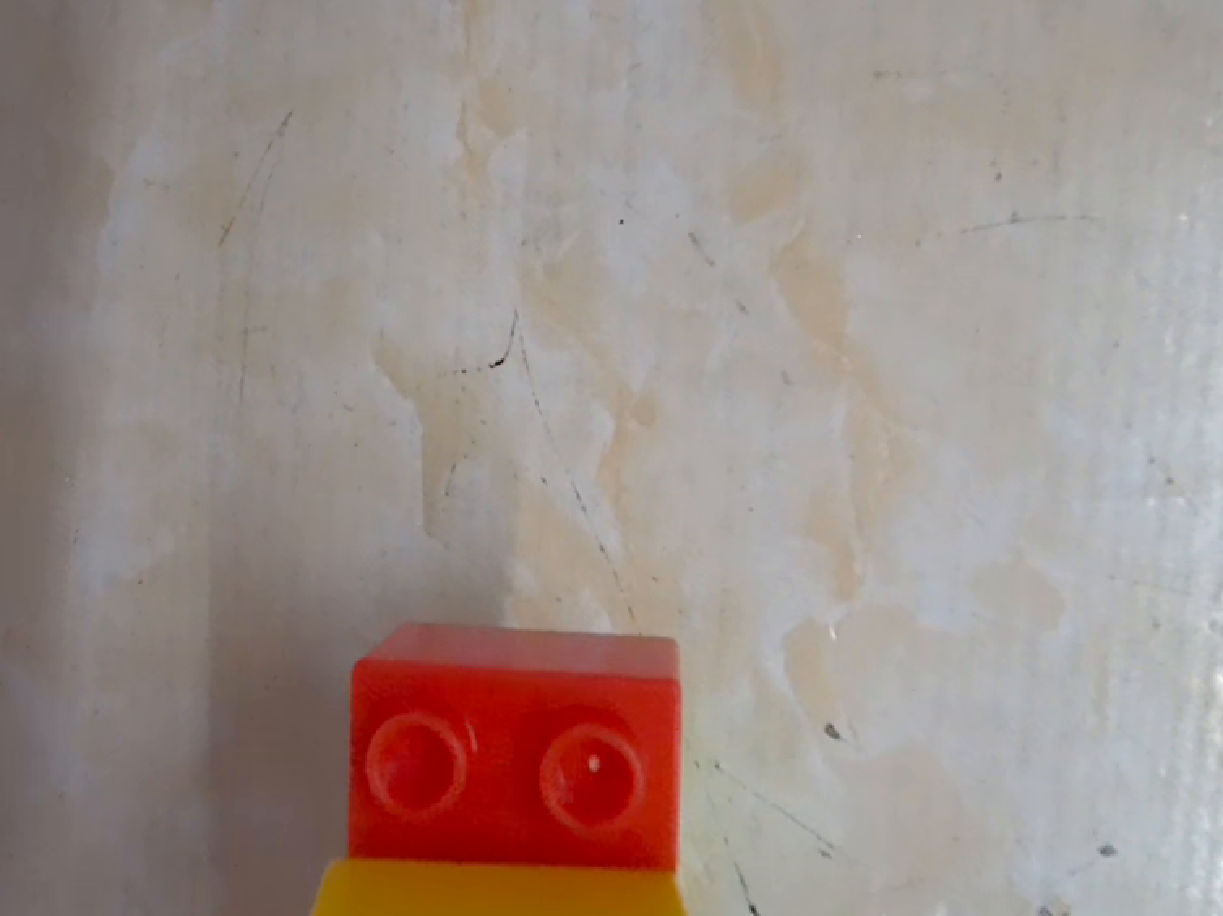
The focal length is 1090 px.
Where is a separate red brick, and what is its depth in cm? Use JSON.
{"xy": [519, 740], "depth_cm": 9.8}
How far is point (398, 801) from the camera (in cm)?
9.8
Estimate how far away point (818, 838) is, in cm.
15.1
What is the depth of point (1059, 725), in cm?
14.6
